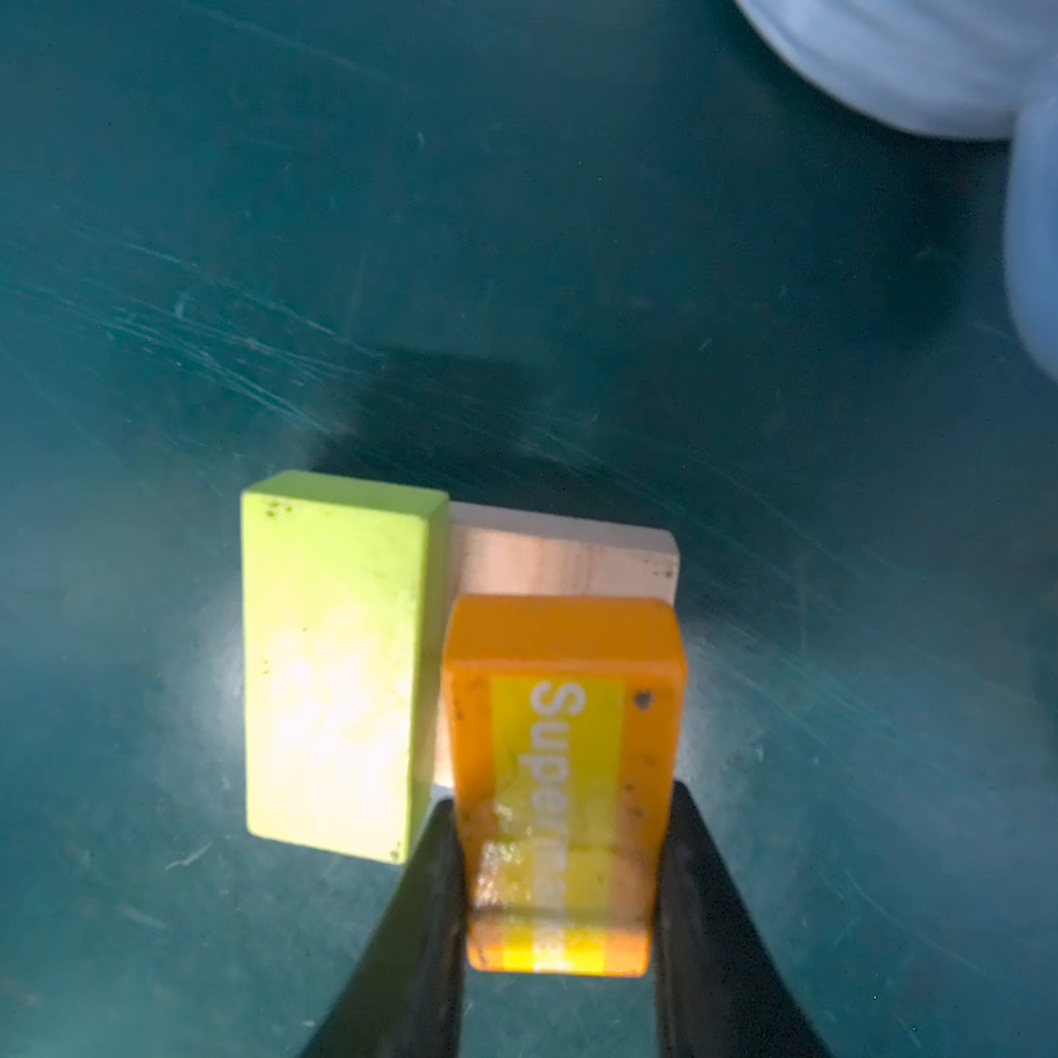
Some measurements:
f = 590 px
Give me the width of the orange bar at (563, 674), please. (in cm) Round it. 3 cm
Okay, the yellow-green bar at (346, 541) versus the orange bar at (563, 674): which one's closer to the camera? The orange bar
Please determine how far apart the yellow-green bar at (346, 541) and the orange bar at (563, 674) are. (in cm) Round it. 4 cm
